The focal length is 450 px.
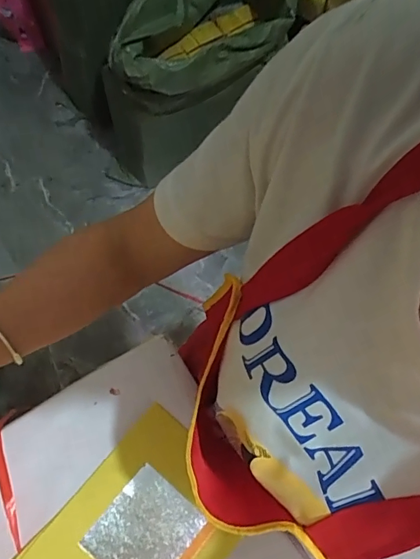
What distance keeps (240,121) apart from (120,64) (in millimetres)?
1027

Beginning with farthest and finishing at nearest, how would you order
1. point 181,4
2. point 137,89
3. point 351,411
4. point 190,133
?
point 190,133
point 181,4
point 137,89
point 351,411

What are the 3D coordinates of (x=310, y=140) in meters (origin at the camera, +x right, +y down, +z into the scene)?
(0.048, -0.066, 0.221)

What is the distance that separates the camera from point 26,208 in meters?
1.544

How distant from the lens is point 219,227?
30.1 centimetres

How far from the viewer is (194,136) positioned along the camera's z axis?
60.27 inches

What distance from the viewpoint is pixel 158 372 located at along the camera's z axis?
1.668 ft

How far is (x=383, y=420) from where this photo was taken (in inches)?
8.48

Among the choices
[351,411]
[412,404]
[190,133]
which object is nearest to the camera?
[412,404]

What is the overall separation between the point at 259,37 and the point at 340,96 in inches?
45.65

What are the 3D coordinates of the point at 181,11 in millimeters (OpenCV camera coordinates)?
(-85, -767, 1318)

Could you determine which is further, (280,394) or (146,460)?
(146,460)

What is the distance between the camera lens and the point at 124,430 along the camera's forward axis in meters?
0.482

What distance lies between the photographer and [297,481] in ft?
0.806

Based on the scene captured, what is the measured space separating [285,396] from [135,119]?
1287mm

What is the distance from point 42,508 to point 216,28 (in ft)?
4.794

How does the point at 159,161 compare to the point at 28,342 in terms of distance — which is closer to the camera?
the point at 28,342

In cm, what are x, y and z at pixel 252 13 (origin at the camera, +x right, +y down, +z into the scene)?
(13.4, -87.3, 152.4)

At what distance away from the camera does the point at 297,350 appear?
23.0 centimetres

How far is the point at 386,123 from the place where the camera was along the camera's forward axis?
204 millimetres

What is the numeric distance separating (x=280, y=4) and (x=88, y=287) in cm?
123.9

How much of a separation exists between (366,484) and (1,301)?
26.5cm

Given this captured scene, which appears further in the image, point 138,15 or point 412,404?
point 138,15
